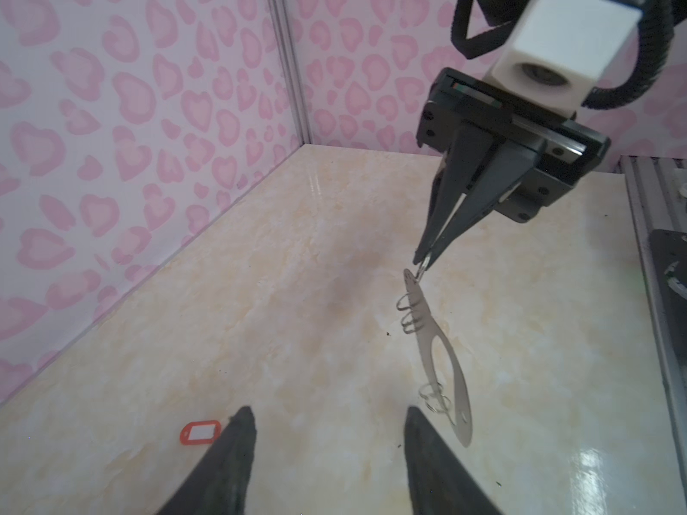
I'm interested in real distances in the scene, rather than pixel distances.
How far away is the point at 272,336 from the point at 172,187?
1.220ft

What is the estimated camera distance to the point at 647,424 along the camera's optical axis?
287 millimetres

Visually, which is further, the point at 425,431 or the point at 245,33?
the point at 245,33

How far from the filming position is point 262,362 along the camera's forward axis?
1.222 feet

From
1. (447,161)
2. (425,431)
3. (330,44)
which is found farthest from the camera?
(330,44)

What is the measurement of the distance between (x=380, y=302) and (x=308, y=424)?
17.6 centimetres

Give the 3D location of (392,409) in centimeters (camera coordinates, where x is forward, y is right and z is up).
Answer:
(31.6, 5.2, -15.4)

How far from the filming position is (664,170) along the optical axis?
1.766 ft

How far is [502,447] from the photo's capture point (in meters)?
0.284

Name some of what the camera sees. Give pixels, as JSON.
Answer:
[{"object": "plate", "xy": [427, 352]}]

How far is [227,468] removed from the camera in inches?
2.71

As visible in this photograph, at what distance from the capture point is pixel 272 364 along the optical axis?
1.209 ft

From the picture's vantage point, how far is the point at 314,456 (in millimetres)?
293

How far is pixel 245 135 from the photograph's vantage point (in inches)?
27.02

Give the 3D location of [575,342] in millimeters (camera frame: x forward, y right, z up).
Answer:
(347, 263, -91)

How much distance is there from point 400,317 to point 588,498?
0.222 meters

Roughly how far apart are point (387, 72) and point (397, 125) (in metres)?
0.116

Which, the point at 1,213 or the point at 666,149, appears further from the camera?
the point at 666,149
